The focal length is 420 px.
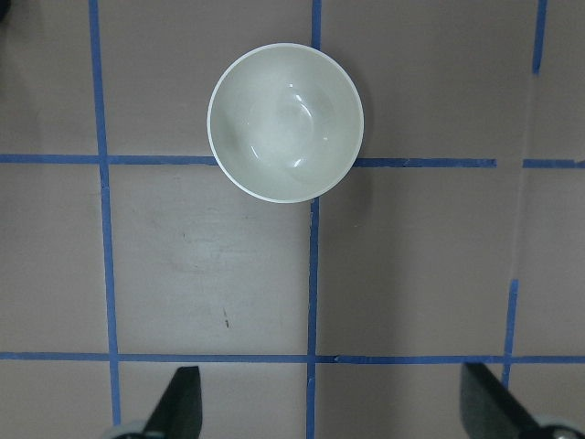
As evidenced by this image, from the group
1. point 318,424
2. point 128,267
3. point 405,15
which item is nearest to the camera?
point 405,15

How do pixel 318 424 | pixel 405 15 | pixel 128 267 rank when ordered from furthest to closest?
pixel 318 424 → pixel 128 267 → pixel 405 15

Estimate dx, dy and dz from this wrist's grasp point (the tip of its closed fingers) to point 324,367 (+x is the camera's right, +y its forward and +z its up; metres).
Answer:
(0.025, 0.364, -0.123)

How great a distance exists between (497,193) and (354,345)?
0.811 feet

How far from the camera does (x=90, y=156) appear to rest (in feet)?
1.582

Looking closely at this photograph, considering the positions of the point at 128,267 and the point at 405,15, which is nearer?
the point at 405,15

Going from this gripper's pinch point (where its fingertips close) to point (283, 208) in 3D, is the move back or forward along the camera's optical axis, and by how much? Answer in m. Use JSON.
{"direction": "forward", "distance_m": 0.335}

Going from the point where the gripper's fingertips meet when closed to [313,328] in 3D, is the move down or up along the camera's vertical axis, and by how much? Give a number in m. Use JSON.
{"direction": "down", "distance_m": 0.074}

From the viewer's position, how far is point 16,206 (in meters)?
0.490

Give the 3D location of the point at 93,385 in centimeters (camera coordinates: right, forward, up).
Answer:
(-25.0, 52.6, -20.4)

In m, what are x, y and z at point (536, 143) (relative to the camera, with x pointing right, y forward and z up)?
(0.274, 0.482, 0.089)

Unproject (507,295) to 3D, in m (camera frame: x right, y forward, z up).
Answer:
(0.257, 0.511, -0.090)

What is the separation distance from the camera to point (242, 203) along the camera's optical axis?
0.494m

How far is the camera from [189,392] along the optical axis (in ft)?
0.432

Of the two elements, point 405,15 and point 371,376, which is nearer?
point 405,15

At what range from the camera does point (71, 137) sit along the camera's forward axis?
47.9cm

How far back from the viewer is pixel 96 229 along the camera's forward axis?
0.495 metres

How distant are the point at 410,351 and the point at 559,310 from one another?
18.7 centimetres

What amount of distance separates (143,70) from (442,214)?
0.375m

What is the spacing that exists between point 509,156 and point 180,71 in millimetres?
383

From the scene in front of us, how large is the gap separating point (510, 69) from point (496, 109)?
44 millimetres

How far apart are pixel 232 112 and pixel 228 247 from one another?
154mm

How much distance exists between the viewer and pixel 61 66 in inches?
18.35

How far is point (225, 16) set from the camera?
46.1cm

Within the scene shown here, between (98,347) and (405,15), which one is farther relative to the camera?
(98,347)

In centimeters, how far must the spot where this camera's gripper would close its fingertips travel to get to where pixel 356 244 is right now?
34.7

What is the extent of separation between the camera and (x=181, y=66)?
46.9 centimetres
